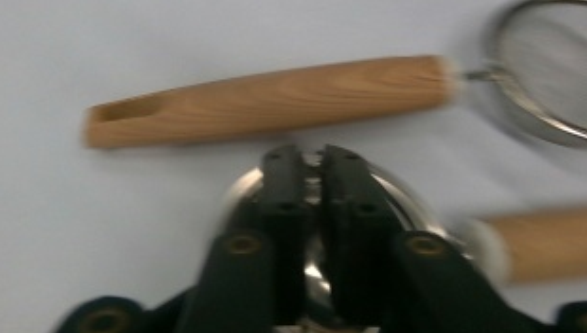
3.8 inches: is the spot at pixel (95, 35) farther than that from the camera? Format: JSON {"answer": true}
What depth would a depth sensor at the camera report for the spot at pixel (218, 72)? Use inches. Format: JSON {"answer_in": 6.1}
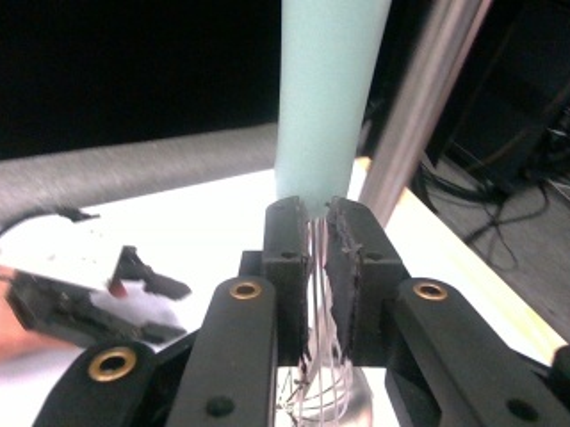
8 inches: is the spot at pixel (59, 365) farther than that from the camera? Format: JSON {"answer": true}
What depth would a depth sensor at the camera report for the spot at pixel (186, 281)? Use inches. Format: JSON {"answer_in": 16.0}
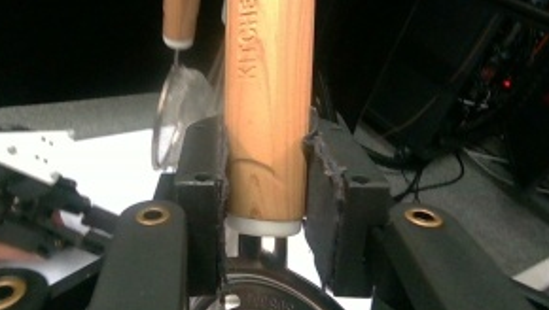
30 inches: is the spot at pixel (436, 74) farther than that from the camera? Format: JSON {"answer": true}
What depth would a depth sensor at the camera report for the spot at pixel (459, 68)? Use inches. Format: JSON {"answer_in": 58.3}
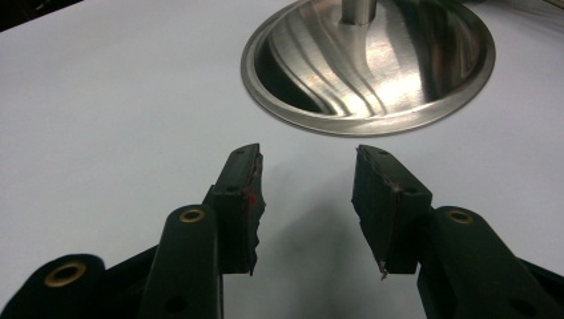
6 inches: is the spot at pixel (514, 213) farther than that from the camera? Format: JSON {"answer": false}
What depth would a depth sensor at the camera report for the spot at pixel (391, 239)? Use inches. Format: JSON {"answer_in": 2.8}
